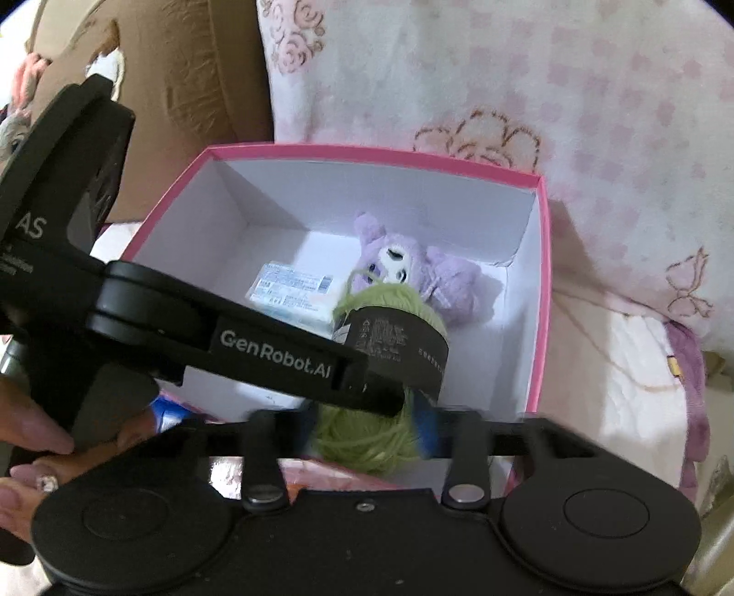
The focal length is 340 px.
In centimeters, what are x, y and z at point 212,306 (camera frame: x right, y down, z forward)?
(-3.6, -0.3, 7.5)

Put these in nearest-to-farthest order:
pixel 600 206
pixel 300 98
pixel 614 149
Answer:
1. pixel 614 149
2. pixel 600 206
3. pixel 300 98

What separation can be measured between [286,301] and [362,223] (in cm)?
9.0

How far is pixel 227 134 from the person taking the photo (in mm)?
270

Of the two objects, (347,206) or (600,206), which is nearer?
(600,206)

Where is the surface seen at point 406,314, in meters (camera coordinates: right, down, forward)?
(0.024, -0.002, 0.188)

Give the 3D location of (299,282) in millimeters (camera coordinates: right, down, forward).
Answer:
(-53, -30, 277)

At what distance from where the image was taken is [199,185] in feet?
0.88

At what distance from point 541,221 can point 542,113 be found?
76 mm

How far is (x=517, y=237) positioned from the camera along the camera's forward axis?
0.25 metres

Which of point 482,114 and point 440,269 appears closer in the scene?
point 482,114

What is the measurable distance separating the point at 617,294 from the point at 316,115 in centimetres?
29.6

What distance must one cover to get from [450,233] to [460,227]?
1.2 centimetres

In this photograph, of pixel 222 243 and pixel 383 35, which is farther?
pixel 222 243

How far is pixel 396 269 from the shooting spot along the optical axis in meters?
0.25

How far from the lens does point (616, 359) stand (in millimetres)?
225

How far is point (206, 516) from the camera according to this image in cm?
4.8

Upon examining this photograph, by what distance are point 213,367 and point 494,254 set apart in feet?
0.83

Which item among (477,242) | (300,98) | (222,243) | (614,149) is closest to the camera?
(614,149)

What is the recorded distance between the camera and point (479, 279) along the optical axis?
0.916ft

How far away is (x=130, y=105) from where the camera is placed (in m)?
0.24

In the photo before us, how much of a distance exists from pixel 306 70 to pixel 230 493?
322mm

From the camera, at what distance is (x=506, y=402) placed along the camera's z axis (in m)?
0.19
